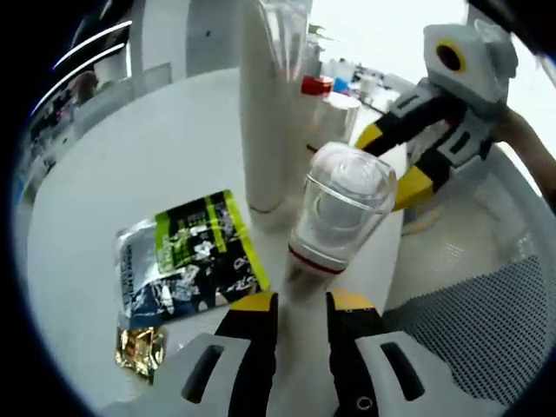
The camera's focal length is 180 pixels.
How far is pixel (349, 101) away from the foil packet seen at (187, 265)? (in cm) Just the number.
18.6

closer to camera: pixel (389, 341) or pixel (293, 295)?
pixel (389, 341)

What's the z-distance of the foil packet seen at (187, 265) from the camera? (in cm) Just the number.
14.0

What distance is pixel (315, 76) from the camera at? (in cm) Just the number.
10.8

Guess how far pixel (349, 101) is from the lens. (in cm) Just the number.
10.7

